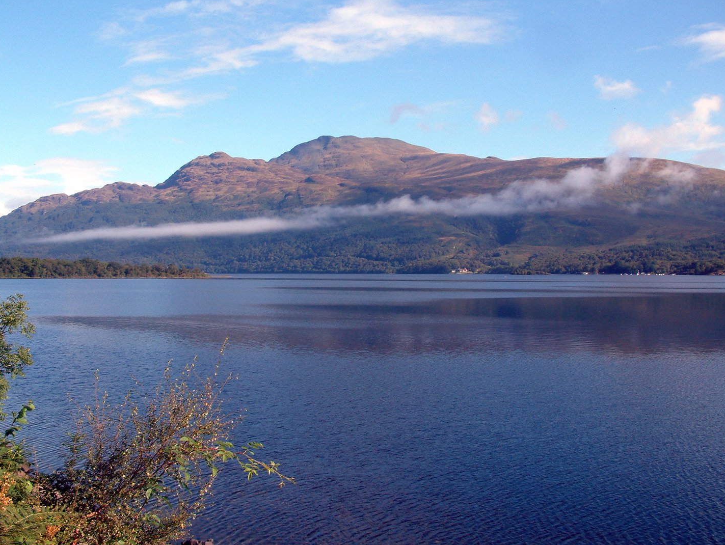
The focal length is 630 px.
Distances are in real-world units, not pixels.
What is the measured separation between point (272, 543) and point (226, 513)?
8.53 feet

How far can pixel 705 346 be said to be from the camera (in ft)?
190

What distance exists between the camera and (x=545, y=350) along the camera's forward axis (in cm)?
5483

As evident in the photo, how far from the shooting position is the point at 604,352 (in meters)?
54.2

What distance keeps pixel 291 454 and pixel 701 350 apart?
44.8 meters

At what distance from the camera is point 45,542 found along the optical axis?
31.8 ft

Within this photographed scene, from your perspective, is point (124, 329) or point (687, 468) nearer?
point (687, 468)

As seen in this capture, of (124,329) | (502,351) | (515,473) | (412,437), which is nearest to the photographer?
(515,473)

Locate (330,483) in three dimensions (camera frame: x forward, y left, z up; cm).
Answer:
(2187, 111, -740)

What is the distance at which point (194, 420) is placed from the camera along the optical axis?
13.6 m

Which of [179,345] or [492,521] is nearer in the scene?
[492,521]

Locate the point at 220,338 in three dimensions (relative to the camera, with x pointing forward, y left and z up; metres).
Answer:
(62.10, 14.18, -6.60)

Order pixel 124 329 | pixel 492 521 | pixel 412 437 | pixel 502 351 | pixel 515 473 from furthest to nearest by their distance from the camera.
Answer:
pixel 124 329, pixel 502 351, pixel 412 437, pixel 515 473, pixel 492 521

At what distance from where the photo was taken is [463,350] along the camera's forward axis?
180ft

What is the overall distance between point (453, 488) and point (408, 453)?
3.90 m

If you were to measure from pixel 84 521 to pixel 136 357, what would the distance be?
3837 centimetres

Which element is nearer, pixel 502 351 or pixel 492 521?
pixel 492 521

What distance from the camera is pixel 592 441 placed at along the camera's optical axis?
27.2m

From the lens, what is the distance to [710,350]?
2178 inches

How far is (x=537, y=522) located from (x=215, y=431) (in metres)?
11.5

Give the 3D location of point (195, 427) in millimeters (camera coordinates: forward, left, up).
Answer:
(12885, 3463, -3208)

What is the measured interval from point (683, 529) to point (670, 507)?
1.70 metres

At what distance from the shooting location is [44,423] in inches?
1104
